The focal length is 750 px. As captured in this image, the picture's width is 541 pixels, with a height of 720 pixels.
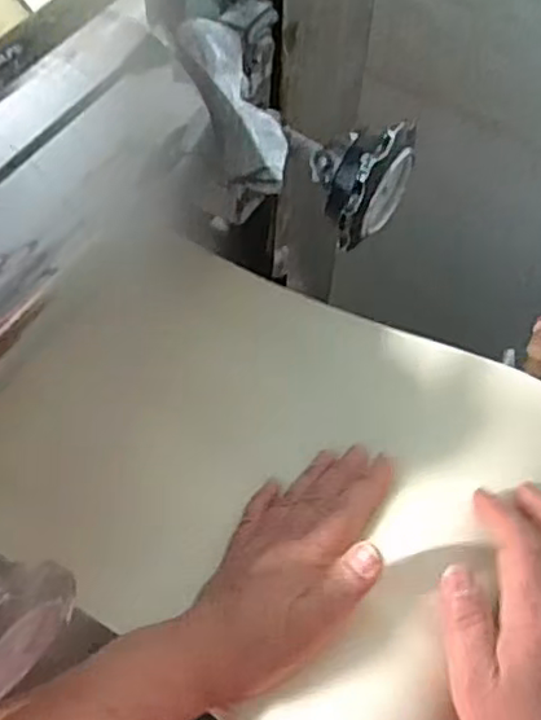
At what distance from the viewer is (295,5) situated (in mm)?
428

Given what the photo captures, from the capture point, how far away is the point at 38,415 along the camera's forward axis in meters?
0.47

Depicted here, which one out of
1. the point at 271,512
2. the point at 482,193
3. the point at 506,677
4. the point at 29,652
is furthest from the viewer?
the point at 482,193

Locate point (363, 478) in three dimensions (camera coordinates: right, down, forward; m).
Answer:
(0.054, 0.070, 0.437)

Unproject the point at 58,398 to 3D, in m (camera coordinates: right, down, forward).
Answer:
(-0.136, 0.025, 0.482)

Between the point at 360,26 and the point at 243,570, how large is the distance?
368 millimetres

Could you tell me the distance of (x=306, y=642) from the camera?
35.8 centimetres

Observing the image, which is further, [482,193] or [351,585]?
[482,193]

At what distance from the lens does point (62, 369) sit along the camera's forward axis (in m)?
0.49

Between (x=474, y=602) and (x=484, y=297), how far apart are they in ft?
1.77

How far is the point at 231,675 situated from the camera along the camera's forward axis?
351 mm

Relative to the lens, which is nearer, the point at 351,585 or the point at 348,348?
the point at 351,585

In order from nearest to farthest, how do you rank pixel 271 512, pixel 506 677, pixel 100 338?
pixel 506 677 < pixel 271 512 < pixel 100 338

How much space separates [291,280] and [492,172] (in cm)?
25.9

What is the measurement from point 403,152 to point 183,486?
0.24m

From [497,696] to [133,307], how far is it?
32.2cm

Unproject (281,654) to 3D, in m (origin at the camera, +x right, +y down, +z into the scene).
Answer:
(0.005, 0.142, 0.354)

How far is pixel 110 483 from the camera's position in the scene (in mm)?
475

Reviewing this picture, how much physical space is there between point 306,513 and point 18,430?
0.19 metres

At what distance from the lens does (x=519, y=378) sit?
1.545ft

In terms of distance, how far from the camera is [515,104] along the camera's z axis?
0.71 m

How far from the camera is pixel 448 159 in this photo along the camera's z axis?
79.2cm

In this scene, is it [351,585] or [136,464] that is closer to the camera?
[351,585]
